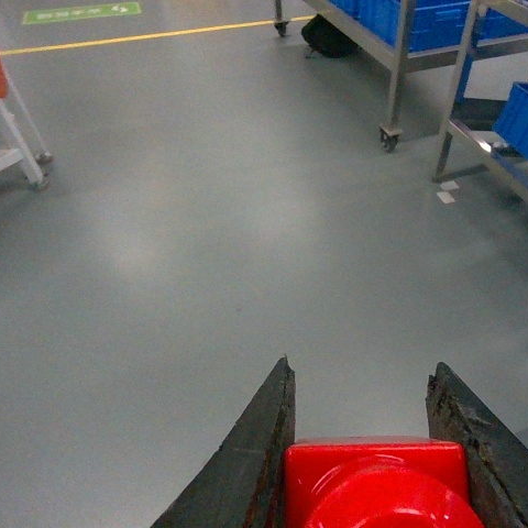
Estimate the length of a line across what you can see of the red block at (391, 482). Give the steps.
Physical size ≈ 3.1 cm
Edges: (285, 482), (466, 482)
Size in the image = 466 - 285 = 181 px
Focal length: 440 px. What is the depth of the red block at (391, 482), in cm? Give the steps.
Distance from the camera = focal length * physical size / size in the image = 440 * 3.1 / 181 = 7.5 cm
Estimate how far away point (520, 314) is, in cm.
130.4
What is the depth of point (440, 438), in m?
0.087
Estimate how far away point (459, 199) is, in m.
1.666
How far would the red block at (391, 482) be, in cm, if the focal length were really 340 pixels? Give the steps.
Distance from the camera = focal length * physical size / size in the image = 340 * 3.1 / 181 = 5.8 cm
